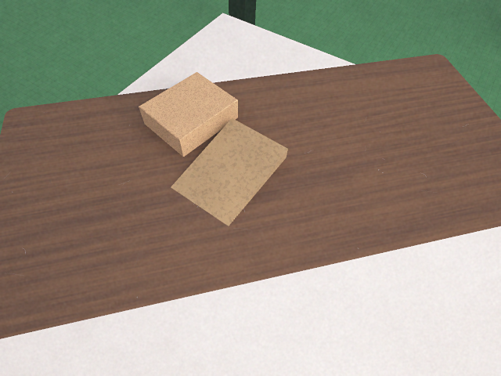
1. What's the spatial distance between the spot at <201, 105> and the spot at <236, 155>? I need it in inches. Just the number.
3
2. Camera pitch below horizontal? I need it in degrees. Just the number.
57
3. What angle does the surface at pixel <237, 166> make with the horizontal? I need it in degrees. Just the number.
8
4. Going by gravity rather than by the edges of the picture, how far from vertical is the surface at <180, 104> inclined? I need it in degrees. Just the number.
90
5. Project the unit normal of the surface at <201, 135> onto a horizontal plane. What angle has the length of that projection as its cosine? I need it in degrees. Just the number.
0
